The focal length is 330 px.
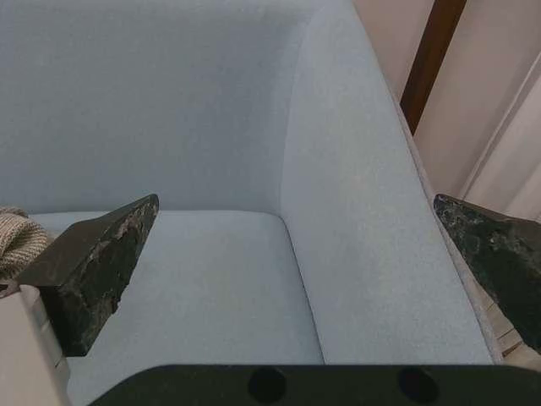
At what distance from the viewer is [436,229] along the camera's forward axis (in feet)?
0.838

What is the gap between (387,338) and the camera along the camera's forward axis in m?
0.249

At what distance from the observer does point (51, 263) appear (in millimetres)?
72

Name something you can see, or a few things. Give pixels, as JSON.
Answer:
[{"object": "knit", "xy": [17, 237]}]
